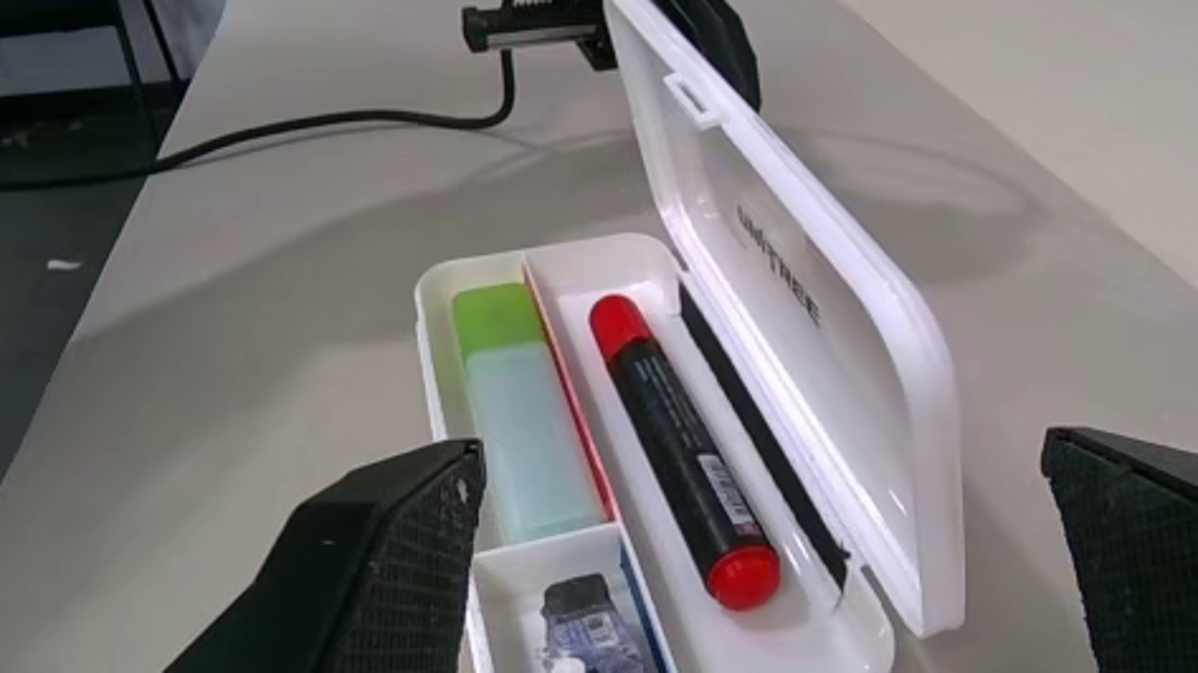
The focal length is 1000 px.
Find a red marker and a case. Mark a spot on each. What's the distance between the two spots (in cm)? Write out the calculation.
Red marker: at (733, 552), depth: about 23.0 cm
Case: at (811, 352), depth: about 24.8 cm
Difference in the image plane: about 5.1 cm
Depth difference = 24.8 - 23.0 = 1.8 cm
Total distance = sqrt(difference in the image plane^2 + depth difference^2) = sqrt(5.1^2 + 1.8^2) = 5.4 cm
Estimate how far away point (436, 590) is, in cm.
8.8
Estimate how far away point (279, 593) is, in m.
0.070
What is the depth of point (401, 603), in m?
0.078
